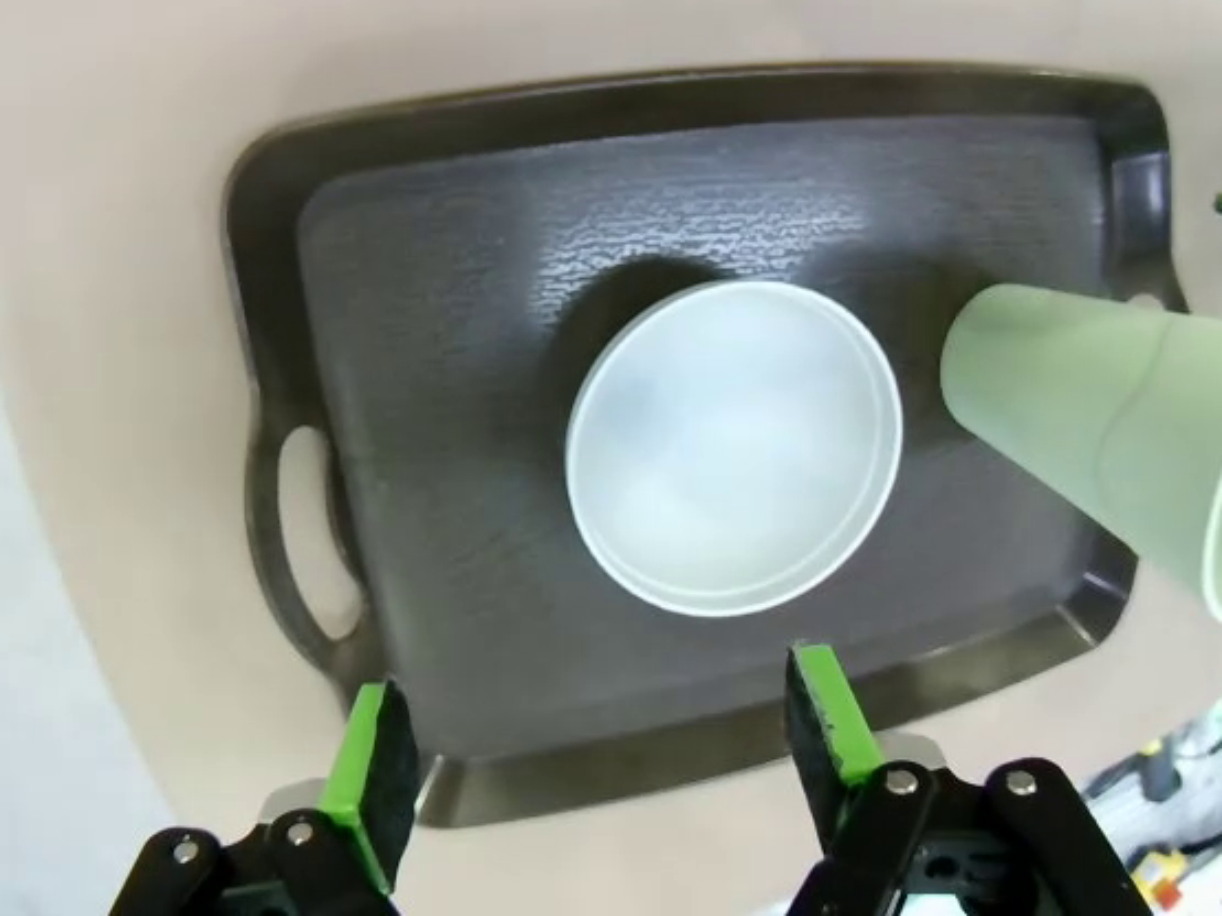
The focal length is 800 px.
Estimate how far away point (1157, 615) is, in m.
0.458
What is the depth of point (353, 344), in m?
0.271
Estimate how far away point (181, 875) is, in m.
0.082
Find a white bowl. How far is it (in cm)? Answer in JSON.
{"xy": [734, 441], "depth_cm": 29.8}
